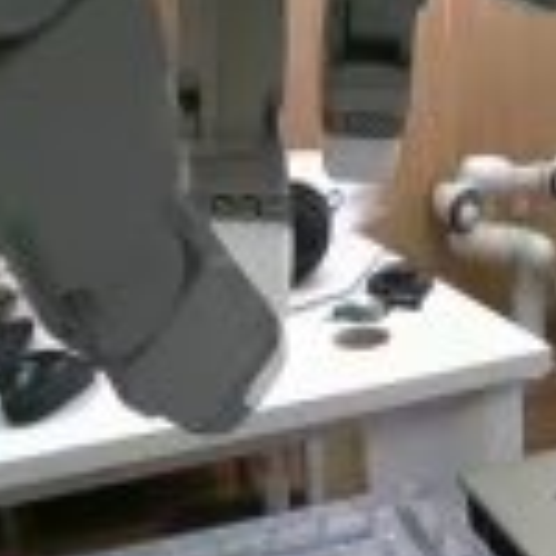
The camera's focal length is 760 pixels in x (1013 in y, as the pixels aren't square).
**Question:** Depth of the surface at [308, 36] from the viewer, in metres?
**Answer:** 2.544

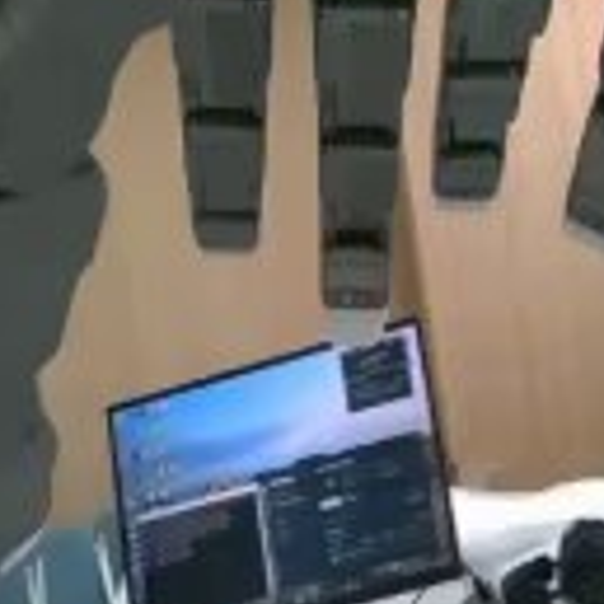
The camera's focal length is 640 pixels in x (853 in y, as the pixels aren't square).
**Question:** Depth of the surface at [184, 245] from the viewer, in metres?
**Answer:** 2.747

